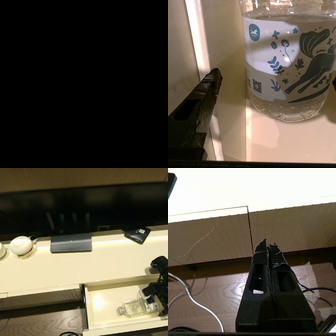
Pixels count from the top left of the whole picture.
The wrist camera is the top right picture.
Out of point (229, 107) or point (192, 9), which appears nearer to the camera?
point (192, 9)

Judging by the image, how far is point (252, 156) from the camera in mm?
276

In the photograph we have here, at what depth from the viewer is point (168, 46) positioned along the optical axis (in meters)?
0.101

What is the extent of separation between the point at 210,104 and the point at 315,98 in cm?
7.4

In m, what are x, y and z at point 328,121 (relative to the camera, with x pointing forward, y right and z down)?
(0.169, 0.091, 0.044)

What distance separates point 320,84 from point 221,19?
8.8cm

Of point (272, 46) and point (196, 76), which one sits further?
point (196, 76)

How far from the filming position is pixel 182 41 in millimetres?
108

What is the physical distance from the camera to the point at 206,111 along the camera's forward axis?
93 millimetres

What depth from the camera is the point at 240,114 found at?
0.197m

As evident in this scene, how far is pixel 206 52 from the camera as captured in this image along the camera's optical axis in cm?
11.5

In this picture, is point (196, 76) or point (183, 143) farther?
point (196, 76)

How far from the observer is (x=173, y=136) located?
0.065 metres

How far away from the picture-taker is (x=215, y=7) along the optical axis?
0.109m

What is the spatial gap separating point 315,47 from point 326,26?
12mm

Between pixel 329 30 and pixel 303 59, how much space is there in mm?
22

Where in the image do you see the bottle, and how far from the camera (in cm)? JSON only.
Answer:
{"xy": [291, 58], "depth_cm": 8.9}

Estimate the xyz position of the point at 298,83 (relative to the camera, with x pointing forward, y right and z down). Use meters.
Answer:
(0.098, 0.031, 0.000)
